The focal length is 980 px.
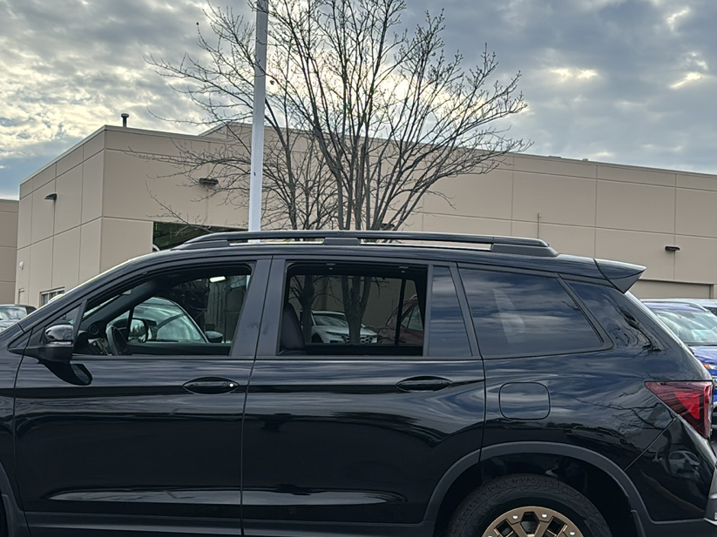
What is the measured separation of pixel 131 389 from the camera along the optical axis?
4.61 metres

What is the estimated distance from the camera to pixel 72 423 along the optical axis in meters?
4.57

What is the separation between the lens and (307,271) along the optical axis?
494cm

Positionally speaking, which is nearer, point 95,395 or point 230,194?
point 95,395

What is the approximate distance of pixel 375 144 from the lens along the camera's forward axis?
62.1 feet

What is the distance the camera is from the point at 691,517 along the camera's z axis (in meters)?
4.78

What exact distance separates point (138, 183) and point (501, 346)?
94.1 ft

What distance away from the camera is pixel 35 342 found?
185 inches

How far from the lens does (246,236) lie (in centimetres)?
512

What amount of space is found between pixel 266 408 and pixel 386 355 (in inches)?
25.8

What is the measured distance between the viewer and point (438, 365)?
476 centimetres

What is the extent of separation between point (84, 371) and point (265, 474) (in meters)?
1.02

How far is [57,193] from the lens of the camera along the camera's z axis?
37364 millimetres

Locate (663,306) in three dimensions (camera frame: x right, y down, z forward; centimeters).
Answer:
(441, 57, 1495)

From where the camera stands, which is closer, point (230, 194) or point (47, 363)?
point (47, 363)

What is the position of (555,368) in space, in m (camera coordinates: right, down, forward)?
(0.93, 0.48, 4.80)

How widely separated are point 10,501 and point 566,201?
111 ft

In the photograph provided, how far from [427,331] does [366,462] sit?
0.73 metres

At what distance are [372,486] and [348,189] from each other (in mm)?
12665

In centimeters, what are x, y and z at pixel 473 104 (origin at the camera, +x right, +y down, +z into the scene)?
(198, -288, 1768)
